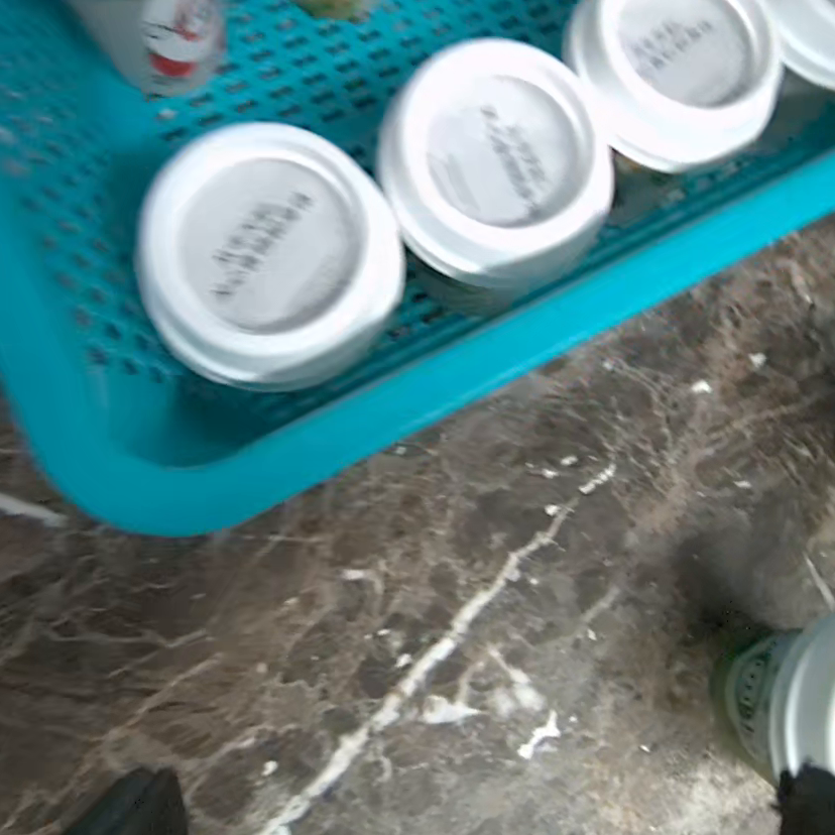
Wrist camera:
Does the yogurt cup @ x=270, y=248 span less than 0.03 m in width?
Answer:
no
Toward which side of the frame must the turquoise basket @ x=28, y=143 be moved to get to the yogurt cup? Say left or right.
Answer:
right
